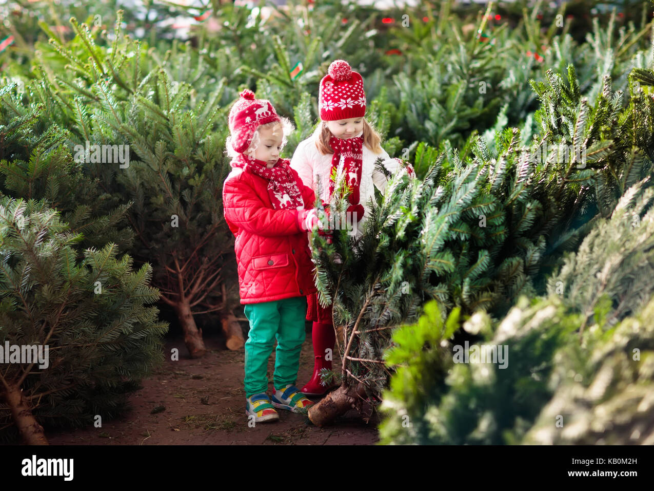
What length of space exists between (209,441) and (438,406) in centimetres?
149

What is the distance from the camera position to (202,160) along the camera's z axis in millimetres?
4418

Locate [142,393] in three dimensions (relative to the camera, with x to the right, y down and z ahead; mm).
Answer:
(-1204, 965, 3954)

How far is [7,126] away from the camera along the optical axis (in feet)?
12.6

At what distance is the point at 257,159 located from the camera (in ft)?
11.5

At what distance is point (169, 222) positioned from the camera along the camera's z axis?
14.6ft

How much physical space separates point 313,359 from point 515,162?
2.28 m

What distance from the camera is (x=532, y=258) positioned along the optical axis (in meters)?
2.69

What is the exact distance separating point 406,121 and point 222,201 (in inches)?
87.9

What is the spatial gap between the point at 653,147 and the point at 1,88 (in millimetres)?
4019

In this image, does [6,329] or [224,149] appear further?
[224,149]

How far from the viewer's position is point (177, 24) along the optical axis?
930cm

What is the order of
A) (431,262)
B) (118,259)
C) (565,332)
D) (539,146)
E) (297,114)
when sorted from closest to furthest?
(565,332) → (431,262) → (539,146) → (118,259) → (297,114)

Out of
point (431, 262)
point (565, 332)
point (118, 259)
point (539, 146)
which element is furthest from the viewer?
point (118, 259)

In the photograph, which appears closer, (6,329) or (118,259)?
(6,329)

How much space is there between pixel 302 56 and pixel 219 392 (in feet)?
13.8

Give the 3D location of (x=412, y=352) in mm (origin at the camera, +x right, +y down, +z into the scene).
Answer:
(341, 424, 2411)

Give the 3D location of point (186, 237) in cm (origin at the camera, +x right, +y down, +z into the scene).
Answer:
(-106, -6, 459)

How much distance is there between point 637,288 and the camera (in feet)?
7.84

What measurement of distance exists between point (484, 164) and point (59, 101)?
3.40 m

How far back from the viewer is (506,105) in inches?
205

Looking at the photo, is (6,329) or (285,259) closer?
(6,329)

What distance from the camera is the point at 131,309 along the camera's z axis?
3.30 metres
